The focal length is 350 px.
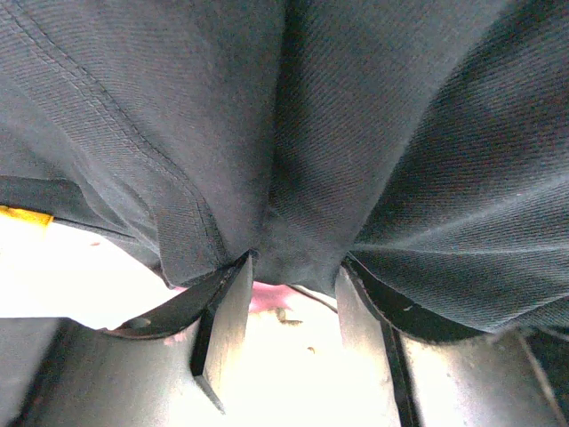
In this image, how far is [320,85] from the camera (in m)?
0.071

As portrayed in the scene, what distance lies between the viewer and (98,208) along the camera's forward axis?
146 millimetres

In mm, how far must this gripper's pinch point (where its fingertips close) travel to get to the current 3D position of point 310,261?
9

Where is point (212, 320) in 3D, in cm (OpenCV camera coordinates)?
(-1.9, 2.6, 8.4)

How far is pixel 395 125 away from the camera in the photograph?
0.076 m

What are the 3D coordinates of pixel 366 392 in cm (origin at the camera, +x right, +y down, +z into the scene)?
(1.9, 4.5, 8.6)

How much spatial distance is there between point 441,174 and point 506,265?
0.057 meters

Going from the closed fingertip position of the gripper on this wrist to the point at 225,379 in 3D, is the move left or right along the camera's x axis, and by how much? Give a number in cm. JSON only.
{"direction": "left", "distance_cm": 1.9}

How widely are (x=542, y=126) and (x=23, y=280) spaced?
1.413ft

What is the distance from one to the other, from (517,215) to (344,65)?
6.3 centimetres

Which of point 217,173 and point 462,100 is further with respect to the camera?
point 217,173

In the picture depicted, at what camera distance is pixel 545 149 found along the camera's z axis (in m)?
0.069

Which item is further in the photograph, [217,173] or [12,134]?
[12,134]

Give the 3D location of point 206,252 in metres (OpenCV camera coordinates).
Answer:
(-0.031, 0.014, 0.131)

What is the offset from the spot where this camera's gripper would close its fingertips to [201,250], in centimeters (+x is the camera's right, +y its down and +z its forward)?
(-3.4, -0.6, -1.9)

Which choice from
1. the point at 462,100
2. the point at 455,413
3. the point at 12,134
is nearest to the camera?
the point at 455,413

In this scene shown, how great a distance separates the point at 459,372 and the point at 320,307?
0.180 metres

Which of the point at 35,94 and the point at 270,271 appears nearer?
the point at 35,94

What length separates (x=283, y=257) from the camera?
15.6 cm

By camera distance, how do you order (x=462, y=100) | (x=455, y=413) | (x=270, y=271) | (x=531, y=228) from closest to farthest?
(x=455, y=413)
(x=462, y=100)
(x=531, y=228)
(x=270, y=271)

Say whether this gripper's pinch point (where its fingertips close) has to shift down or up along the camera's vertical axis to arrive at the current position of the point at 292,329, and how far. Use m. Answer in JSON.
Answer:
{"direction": "down", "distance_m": 0.040}

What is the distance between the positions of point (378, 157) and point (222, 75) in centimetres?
4.1

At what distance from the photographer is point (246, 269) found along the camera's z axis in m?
0.135

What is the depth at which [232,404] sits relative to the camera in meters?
0.118

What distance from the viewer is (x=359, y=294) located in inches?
3.78

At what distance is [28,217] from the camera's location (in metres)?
0.148

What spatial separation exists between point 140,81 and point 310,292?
168 mm
